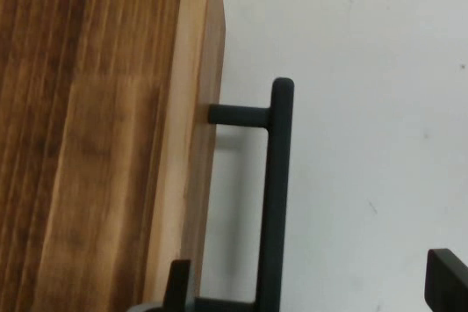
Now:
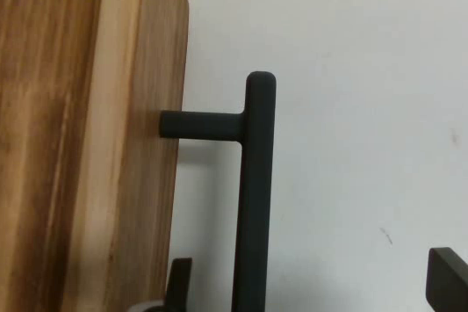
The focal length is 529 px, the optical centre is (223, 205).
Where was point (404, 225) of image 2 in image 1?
[387, 199]
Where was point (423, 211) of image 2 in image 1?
[402, 189]
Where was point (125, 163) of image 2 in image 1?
[194, 134]
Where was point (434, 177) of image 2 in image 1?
[411, 163]
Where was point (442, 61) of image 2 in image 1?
[420, 76]
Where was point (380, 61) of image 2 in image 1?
[372, 75]
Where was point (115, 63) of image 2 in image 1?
[189, 66]
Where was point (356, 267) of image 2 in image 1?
[350, 230]
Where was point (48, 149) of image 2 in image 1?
[149, 121]
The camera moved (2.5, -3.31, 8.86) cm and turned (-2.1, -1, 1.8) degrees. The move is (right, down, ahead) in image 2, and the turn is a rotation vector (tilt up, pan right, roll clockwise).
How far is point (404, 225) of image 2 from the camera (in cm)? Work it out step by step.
Same point in image 1: (387, 199)
Lens distortion: small
With the camera's turn undone = (387, 199) rotated by (2.1, 1, -1.8) degrees = (397, 174)
Shift in y = 174 - 225 = -51 px
Pixels from centre = 174 - 205 = -31 px
Depth = (focal length · move down - pixels from centre · move ahead) / shift = (529 · (-3.31) - (-31) · 8.86) / (-51) = (-1750.99 - (-274.66)) / (-51) = -1476.33 / (-51) = 28.9 cm
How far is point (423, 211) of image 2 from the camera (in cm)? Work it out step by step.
Same point in image 1: (402, 189)
Lens distortion: small
With the camera's turn undone = (402, 189) rotated by (2.1, 1, -1.8) degrees = (412, 164)
Shift in y = 164 - 211 = -47 px
Pixels from centre = 164 - 205 = -41 px
Depth = (focal length · move down - pixels from centre · move ahead) / shift = (529 · (-3.31) - (-41) · 8.86) / (-47) = (-1750.99 - (-363.26)) / (-47) = -1387.73 / (-47) = 29.5 cm
